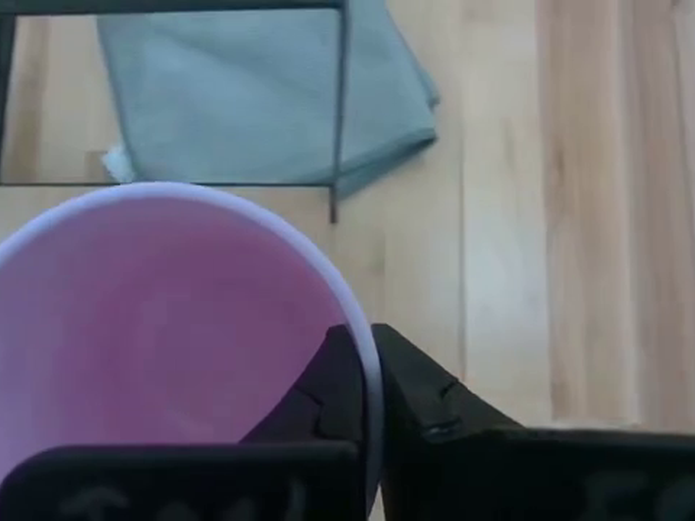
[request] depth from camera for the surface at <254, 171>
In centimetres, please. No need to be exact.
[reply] 25 centimetres
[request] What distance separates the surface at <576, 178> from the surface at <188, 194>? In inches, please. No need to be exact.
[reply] 10 inches
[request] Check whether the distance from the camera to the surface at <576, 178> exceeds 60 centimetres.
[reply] No
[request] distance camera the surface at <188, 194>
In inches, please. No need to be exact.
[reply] 3 inches
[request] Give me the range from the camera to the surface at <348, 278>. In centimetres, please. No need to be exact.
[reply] 26 centimetres
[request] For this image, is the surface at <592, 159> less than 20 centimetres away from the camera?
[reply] No
